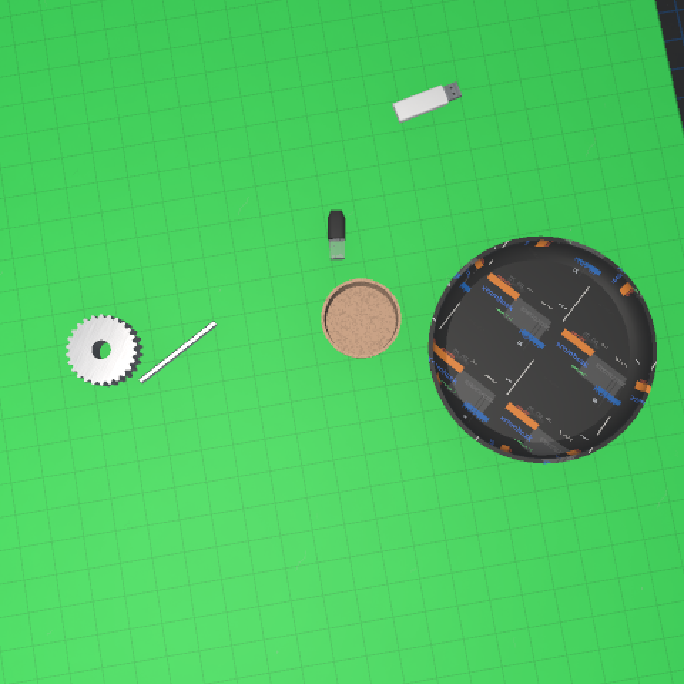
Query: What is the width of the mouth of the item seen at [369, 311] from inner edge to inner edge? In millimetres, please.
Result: 55
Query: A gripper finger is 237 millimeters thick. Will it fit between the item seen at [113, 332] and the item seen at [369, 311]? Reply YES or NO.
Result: NO
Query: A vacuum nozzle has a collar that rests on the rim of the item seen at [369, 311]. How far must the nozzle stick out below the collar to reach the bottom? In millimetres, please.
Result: 17
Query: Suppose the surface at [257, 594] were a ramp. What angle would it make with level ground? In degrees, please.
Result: 0
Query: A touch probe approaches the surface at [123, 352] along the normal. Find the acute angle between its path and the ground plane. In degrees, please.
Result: 90
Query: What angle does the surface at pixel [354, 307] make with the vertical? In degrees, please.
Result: 90
